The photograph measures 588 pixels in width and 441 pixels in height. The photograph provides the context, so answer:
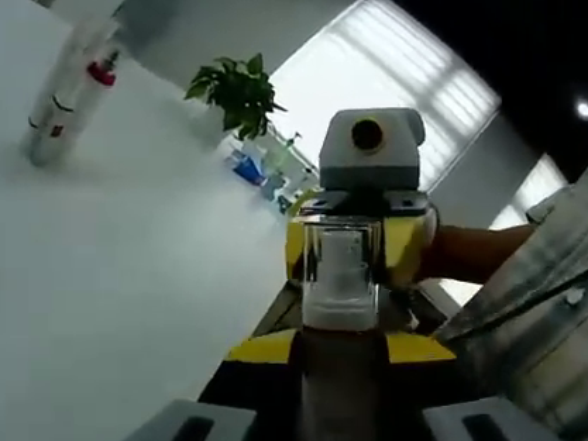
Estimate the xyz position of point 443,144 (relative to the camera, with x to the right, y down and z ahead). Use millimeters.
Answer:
(1306, -662, 2322)

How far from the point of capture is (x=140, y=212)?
1.280ft

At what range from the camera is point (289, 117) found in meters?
2.467

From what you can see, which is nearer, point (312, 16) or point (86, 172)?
point (86, 172)

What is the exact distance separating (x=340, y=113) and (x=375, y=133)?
0.102 ft

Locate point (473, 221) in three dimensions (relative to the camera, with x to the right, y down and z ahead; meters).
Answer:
(1.610, 0.038, 2.351)

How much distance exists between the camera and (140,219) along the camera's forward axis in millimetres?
378

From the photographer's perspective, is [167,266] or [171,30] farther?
[171,30]

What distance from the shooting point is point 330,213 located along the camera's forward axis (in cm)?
18.6

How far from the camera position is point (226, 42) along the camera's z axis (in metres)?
2.399

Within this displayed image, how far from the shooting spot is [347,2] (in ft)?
7.391

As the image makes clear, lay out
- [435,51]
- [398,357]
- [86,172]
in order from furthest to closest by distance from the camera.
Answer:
[435,51] > [86,172] > [398,357]

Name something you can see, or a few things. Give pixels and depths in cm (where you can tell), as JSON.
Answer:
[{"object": "clear square cap", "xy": [337, 279]}, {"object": "potted plant", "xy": [240, 93], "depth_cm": 103.7}, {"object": "white table", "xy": [54, 290]}]

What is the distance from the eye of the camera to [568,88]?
1570mm

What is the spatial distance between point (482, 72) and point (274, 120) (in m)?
2.069

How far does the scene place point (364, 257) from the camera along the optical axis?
0.352 feet

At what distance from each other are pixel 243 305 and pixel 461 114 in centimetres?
265.9

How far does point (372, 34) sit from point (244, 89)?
1.960 metres
